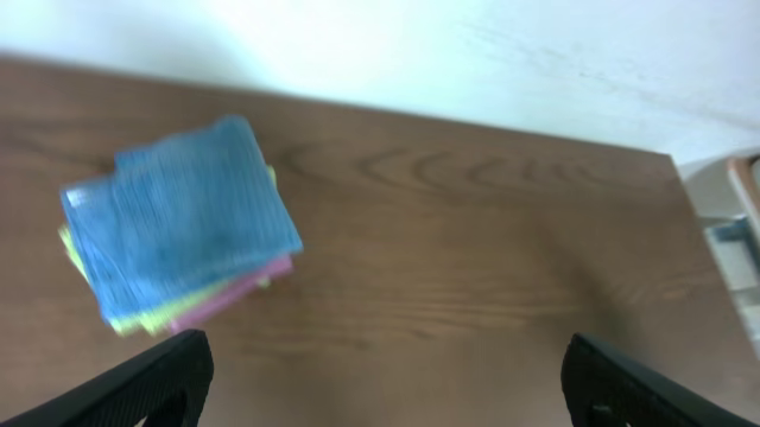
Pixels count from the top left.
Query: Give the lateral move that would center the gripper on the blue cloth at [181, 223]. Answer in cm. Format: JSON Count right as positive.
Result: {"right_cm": -16}
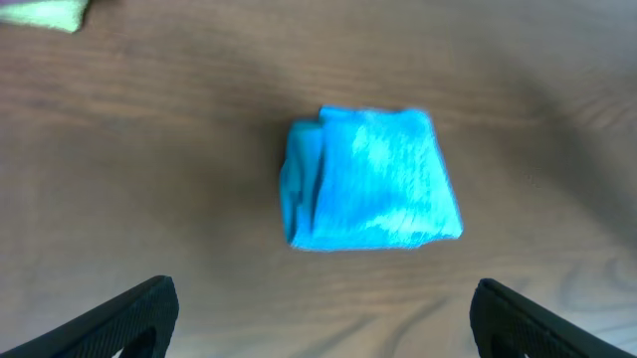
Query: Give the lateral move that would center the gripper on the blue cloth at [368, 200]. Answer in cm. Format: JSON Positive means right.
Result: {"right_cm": 4}
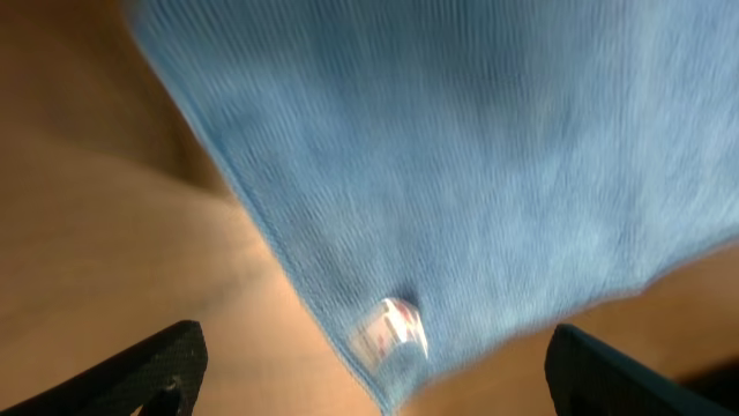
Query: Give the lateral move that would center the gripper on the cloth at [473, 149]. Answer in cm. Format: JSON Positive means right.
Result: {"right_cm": 4}
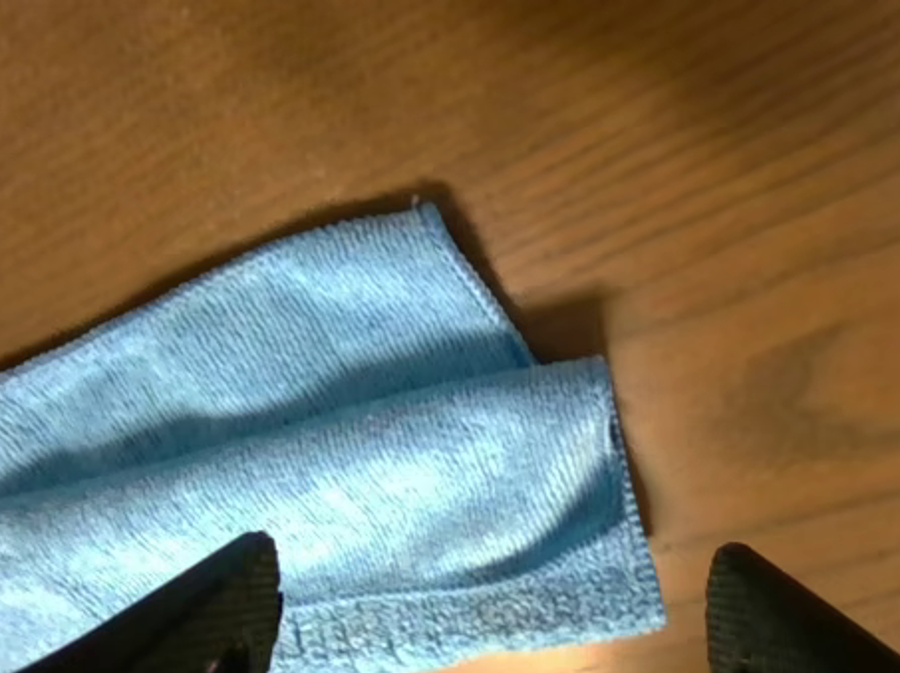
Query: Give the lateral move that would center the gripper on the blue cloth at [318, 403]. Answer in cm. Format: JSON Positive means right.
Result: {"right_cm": -5}
